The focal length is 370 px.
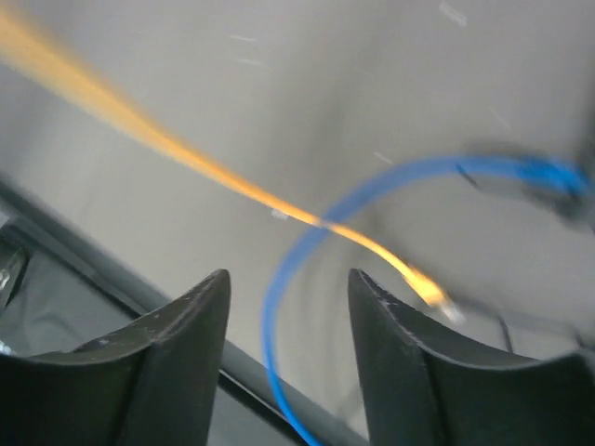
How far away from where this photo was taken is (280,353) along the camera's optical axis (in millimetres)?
298

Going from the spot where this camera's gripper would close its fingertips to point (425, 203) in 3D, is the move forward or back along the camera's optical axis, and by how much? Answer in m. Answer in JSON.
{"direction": "forward", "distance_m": 0.112}

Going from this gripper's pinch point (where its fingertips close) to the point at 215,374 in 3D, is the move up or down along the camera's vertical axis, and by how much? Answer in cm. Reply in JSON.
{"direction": "down", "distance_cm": 3.0}

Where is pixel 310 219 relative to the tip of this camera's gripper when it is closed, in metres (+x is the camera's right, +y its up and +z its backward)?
(0.014, 0.025, -0.135)

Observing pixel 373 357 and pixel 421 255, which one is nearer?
pixel 373 357

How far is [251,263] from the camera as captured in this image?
0.985 feet

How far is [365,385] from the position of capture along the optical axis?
0.379ft

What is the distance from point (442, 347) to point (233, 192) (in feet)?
0.811

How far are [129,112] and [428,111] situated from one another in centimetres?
25.3

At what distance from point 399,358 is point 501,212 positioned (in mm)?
208

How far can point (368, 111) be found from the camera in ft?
0.877

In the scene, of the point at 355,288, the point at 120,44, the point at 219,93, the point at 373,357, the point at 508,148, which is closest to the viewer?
the point at 373,357

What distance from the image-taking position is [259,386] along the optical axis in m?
0.307

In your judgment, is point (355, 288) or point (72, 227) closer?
point (355, 288)

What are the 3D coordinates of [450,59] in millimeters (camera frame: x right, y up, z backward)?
(106, 115, -250)

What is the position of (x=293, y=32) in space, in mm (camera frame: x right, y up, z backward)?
(-3, 149, -279)

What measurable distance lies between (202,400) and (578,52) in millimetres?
291

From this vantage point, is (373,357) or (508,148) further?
(508,148)

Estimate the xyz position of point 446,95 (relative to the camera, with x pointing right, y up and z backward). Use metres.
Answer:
(0.104, 0.091, -0.252)

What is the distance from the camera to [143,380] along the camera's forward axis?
6.4 centimetres

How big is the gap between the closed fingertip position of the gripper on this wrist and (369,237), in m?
0.137

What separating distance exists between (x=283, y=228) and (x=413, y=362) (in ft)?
0.733

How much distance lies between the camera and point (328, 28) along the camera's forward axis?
271 millimetres

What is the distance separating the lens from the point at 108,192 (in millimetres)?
336

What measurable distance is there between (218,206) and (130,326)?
0.224 m

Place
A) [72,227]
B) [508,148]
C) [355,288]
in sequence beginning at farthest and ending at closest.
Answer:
1. [72,227]
2. [508,148]
3. [355,288]

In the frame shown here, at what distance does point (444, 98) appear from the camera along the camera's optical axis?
0.253m
